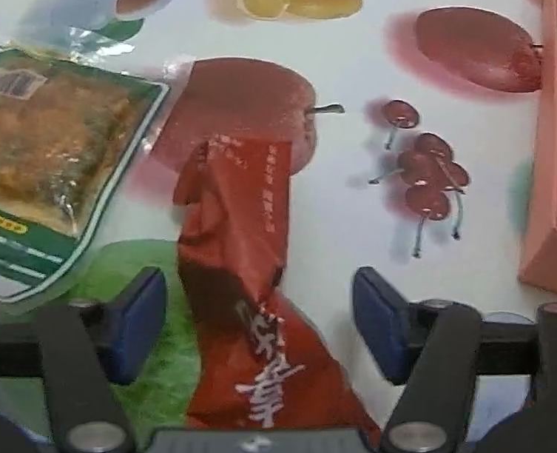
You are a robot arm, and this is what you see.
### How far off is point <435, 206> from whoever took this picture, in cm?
Depth: 21.9 centimeters.

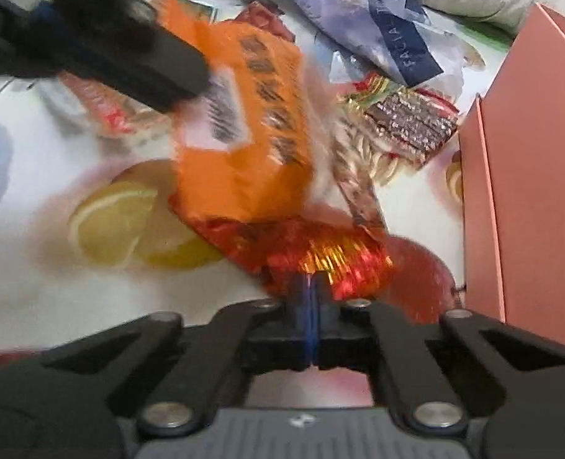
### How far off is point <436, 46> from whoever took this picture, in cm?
Depth: 32.7 centimeters.

